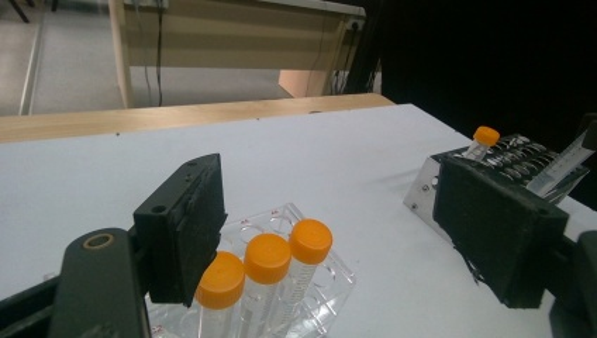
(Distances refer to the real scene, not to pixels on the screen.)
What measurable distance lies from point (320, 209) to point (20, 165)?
0.31 metres

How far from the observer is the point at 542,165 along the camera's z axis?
0.39 metres

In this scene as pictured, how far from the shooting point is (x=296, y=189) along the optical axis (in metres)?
0.37

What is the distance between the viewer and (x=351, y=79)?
1.65 meters

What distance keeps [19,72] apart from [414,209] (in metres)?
2.42

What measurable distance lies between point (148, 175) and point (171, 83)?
6.463 ft

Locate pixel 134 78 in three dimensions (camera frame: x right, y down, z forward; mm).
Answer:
(-803, -446, 1490)

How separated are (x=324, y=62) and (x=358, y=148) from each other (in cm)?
151.8

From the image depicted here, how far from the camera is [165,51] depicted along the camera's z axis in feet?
4.70

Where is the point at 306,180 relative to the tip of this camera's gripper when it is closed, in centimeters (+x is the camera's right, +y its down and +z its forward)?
(0.0, 1.3, 27.7)

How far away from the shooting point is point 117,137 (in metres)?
0.38

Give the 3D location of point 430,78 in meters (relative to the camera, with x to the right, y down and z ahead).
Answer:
(0.583, -0.402, 1.345)

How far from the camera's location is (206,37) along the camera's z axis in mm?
1485

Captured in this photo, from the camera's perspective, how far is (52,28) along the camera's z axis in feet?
8.28

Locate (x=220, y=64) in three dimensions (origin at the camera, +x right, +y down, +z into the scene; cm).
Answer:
(-40.7, -55.0, 159.7)

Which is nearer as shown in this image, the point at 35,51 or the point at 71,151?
the point at 71,151

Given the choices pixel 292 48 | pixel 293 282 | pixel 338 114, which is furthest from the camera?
pixel 292 48

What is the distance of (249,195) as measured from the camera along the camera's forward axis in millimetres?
346

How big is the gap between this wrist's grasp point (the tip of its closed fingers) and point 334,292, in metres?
0.11

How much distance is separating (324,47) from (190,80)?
1.01 metres

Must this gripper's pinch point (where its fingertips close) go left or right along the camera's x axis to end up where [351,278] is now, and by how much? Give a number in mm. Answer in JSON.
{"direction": "right", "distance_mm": 24}

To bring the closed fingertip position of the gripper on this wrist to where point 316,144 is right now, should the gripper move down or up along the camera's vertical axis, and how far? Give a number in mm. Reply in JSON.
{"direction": "up", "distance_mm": 40}

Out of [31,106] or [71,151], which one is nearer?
[71,151]

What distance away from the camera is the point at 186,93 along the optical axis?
2016 millimetres

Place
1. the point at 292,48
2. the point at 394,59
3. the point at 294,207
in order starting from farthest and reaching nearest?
1. the point at 292,48
2. the point at 394,59
3. the point at 294,207

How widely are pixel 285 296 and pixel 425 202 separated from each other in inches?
10.07

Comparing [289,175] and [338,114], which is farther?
[338,114]
